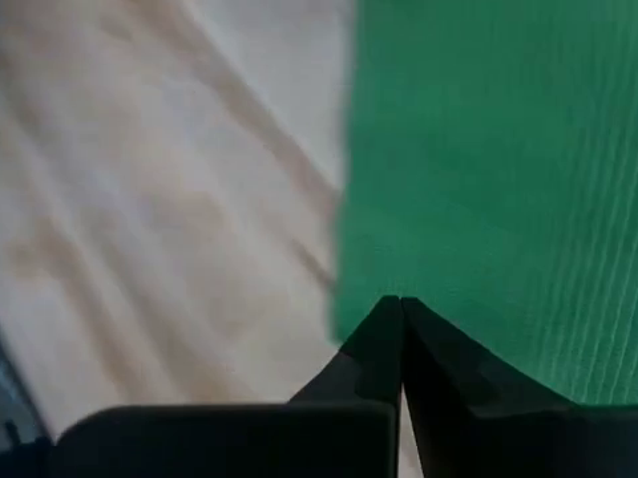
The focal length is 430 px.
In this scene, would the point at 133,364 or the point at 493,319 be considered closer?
the point at 493,319

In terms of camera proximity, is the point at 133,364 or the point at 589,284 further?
the point at 133,364

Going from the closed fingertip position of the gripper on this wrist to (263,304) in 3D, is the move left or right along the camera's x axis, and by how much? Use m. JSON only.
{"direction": "left", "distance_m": 0.042}

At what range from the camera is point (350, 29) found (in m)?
0.13

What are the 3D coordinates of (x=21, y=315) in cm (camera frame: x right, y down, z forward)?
(-19.4, 5.0, 30.1)

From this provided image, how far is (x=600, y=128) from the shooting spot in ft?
0.29

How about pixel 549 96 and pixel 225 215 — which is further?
pixel 225 215

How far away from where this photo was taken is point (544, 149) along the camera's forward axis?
97mm

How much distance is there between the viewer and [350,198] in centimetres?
13.4

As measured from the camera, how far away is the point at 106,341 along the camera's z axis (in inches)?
9.45

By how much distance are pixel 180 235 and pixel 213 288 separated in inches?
1.10

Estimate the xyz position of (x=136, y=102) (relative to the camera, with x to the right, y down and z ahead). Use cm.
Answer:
(-7.8, -5.9, 19.3)

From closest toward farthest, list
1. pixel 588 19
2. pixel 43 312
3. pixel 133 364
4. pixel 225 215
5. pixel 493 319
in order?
pixel 588 19
pixel 493 319
pixel 225 215
pixel 133 364
pixel 43 312

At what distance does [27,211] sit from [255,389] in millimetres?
193

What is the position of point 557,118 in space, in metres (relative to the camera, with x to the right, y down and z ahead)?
(0.055, -0.028, 0.095)

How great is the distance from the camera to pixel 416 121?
115mm

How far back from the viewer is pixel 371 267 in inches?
5.15

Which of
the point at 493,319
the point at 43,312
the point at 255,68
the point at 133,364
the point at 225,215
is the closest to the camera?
the point at 493,319

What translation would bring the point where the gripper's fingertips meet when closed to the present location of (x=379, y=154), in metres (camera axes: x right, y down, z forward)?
(-0.004, -0.044, 0.017)

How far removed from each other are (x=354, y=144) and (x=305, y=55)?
3.4 cm

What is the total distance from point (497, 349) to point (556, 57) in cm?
7.4

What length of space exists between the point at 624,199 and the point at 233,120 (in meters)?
0.13

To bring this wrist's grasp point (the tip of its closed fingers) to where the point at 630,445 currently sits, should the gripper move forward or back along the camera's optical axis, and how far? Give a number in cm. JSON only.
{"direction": "back", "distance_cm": 7.4}

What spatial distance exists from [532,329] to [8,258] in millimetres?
322

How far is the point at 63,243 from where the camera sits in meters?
0.25

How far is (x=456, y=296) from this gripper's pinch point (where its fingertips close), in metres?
0.02

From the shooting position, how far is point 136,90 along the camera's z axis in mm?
192
